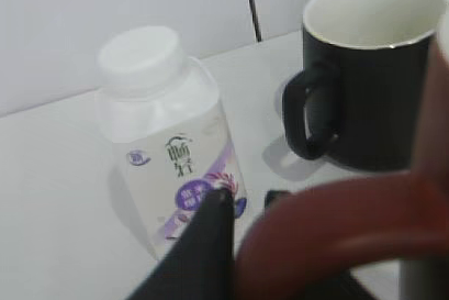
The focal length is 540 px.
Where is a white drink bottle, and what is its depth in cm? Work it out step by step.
Pixel: (163, 134)
Edge pixels: (113, 152), (227, 122)
Size in pixels = sqrt((227 - 113)^2 + (152 - 122)^2) = 118 px
Physical size: about 5.4 cm
Depth = focal length * physical size / size in pixels = 540 * 5.4 / 118 = 24.7 cm
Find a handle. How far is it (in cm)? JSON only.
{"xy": [355, 222], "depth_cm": 7.6}
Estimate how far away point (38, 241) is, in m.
0.322
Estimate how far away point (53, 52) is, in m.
0.417
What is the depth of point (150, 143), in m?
0.239
